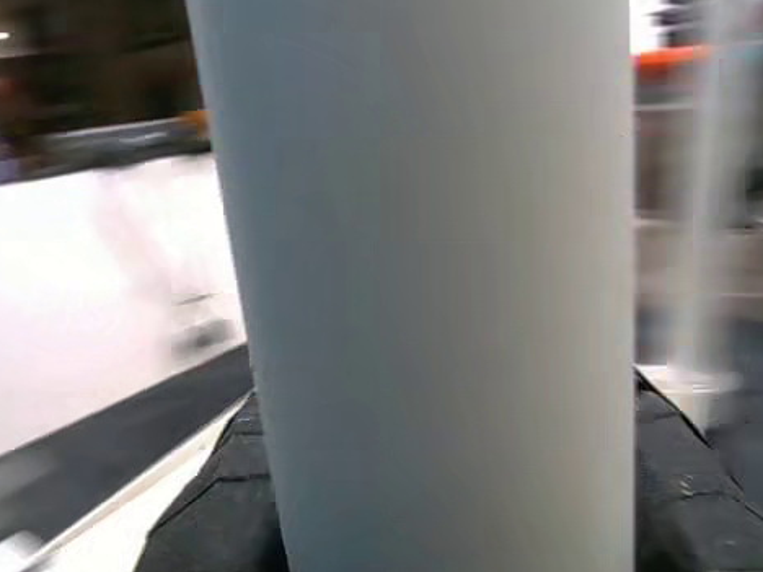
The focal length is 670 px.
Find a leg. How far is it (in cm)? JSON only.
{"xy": [429, 302], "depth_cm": 5.5}
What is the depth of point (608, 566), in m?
0.059
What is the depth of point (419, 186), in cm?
5.3
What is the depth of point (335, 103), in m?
0.053
